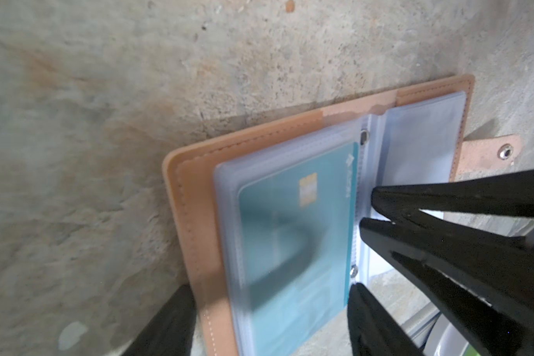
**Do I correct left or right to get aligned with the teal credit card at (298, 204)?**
Right

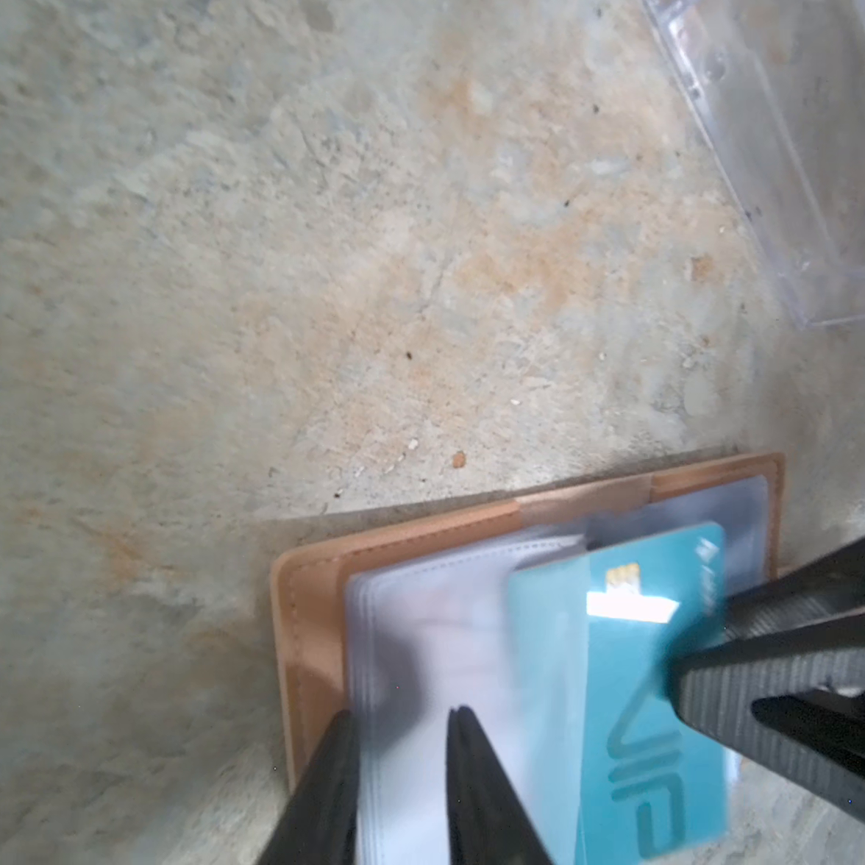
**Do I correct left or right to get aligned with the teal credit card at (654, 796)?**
Right

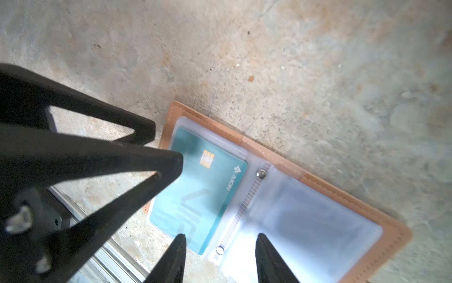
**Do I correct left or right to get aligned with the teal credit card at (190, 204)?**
Left

